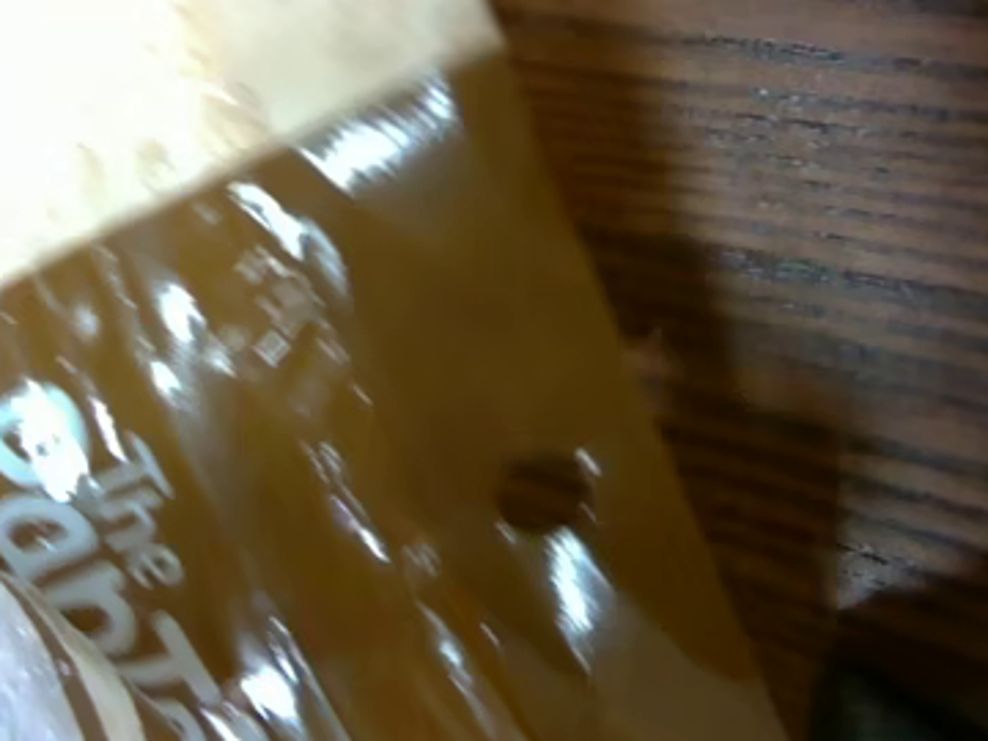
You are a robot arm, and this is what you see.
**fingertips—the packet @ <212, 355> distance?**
Around 0.044 meters, I'd say.

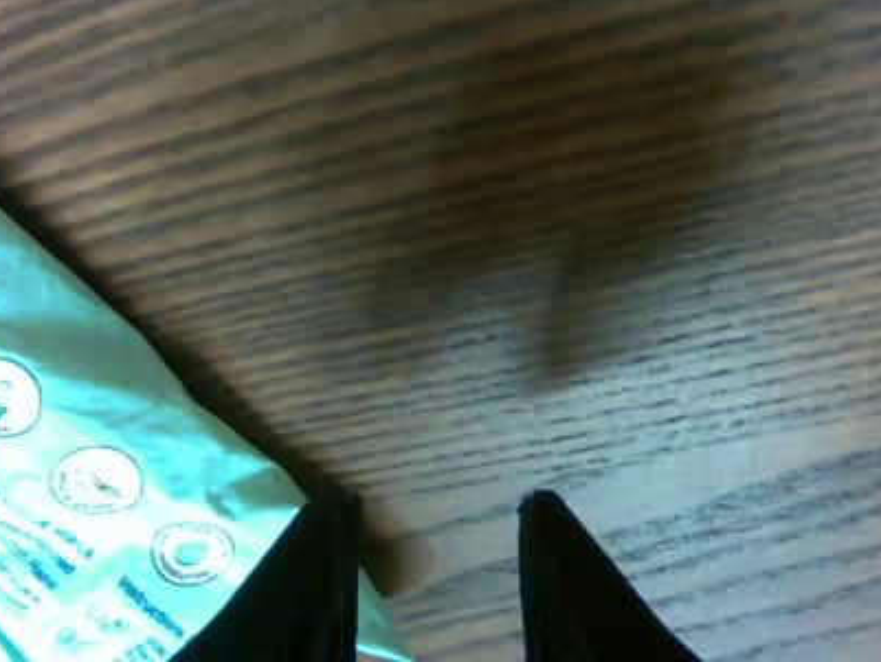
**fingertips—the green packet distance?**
Around 0.062 meters, I'd say.

